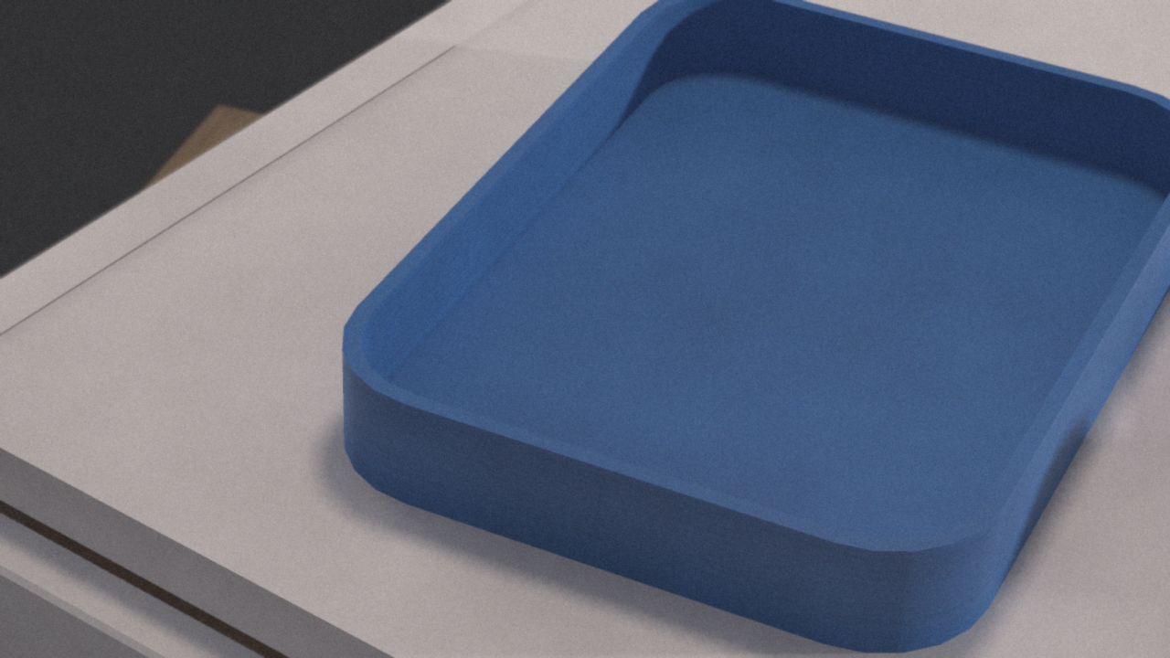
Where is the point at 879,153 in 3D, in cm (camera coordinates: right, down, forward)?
(5.9, -3.5, 59.2)

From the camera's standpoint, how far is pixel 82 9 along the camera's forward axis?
298.1 centimetres

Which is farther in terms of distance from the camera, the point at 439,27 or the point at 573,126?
the point at 439,27

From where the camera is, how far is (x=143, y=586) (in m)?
0.58

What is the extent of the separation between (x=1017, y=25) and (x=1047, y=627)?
0.20m

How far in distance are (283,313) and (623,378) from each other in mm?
67

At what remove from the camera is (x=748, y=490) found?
503 millimetres

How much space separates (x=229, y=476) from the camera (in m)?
0.51

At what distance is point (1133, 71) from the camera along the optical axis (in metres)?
0.63

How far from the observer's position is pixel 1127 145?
58.5 centimetres

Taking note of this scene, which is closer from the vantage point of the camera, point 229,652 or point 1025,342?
point 229,652

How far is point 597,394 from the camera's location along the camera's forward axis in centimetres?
52.4

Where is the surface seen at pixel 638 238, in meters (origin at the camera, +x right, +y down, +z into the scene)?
(0.010, -0.017, 0.564)

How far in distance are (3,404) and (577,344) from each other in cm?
10.3

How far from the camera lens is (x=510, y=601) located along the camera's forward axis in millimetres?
482

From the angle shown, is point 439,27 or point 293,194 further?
point 439,27

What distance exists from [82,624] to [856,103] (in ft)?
0.67
